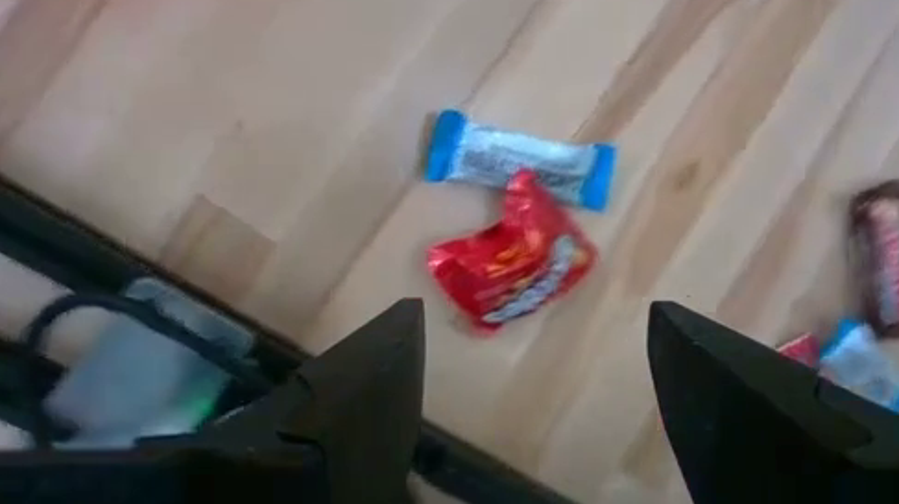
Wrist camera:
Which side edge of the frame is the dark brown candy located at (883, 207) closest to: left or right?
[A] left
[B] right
[B]

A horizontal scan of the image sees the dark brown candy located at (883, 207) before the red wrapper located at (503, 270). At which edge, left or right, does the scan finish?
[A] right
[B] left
[B]

